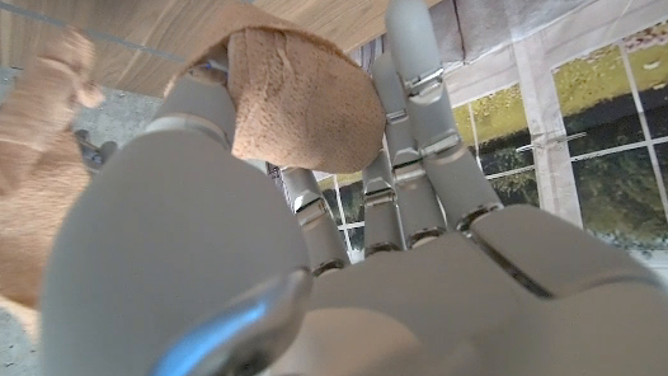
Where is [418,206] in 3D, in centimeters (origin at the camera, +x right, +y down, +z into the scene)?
(3.1, 0.6, 10.4)

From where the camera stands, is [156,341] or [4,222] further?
[4,222]

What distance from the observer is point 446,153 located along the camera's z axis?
0.318 feet

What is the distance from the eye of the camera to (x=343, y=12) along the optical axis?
51.3cm

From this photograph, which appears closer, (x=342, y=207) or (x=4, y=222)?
(x=4, y=222)

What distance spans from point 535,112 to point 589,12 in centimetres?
12.9

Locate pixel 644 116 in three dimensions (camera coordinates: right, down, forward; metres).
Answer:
(0.368, -0.078, 0.325)

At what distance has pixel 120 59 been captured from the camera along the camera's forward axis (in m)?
0.591

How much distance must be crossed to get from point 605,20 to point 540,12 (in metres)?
0.082

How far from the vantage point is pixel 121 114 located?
2.360 ft

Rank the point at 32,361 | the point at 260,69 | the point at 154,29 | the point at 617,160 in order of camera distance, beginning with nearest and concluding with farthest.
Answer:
the point at 260,69
the point at 617,160
the point at 154,29
the point at 32,361

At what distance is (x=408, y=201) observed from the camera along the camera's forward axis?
10.7cm

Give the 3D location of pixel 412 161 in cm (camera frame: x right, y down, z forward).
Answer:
(3.1, -0.9, 11.0)

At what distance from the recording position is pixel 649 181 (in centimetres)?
31.2

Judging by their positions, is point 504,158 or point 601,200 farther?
point 504,158

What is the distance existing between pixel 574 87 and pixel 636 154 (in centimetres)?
10.8

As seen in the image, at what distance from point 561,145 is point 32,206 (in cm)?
58.8

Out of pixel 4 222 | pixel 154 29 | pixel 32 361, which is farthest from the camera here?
pixel 32 361

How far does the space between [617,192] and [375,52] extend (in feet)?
1.577

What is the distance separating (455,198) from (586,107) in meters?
0.419

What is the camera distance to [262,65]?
90mm

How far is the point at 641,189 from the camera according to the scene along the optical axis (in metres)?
0.316

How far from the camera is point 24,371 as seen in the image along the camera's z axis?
56.4cm
